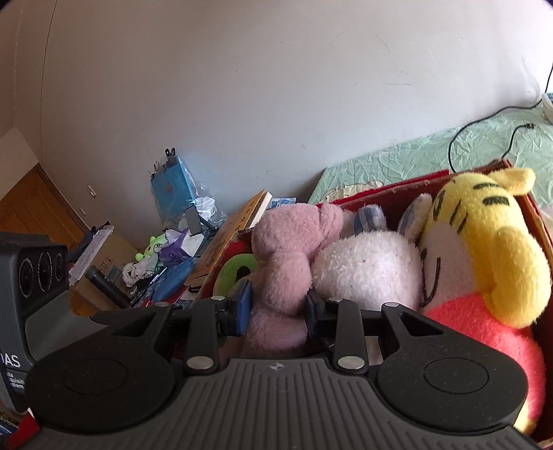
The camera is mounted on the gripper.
**Question:** Which is the closer of the two, the surface at <65, 131> or the surface at <392, 277>?
**Answer:** the surface at <392, 277>

**Question:** What's the depth of the surface at <286, 93> in this frame, in centimetres?
**Answer:** around 54.0 centimeters

**Question:** Camera-to-yellow tiger plush near <484, 242> range, in centimetres?
**Answer:** around 9.3 centimeters

**Question:** How far would I have to move to get from the white plush near <366, 267> to the surface at <459, 124> in a straight line, in centimetres?
**Answer:** around 50.3 centimeters

**Question:** Camera-to-surface at <426, 177> range, in centimetres?
**Answer:** around 17.8 centimeters

**Question:** Along the viewing direction, how far away is the white plush near <366, 267>, in centimetres?
**Answer:** around 12.4 centimeters

